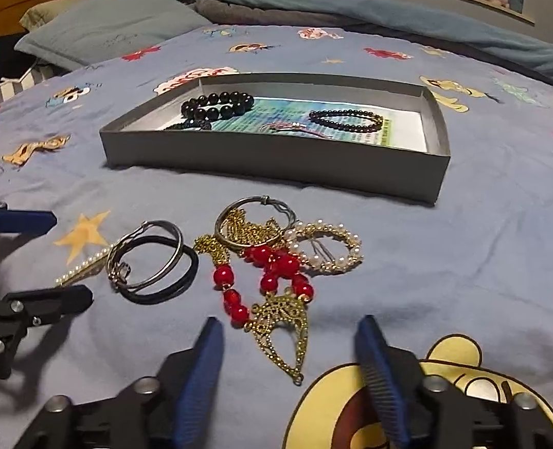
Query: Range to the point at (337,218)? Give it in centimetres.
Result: 18.4 centimeters
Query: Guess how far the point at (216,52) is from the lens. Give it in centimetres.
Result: 68.9 centimeters
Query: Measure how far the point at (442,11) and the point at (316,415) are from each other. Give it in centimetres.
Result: 131.3 centimeters
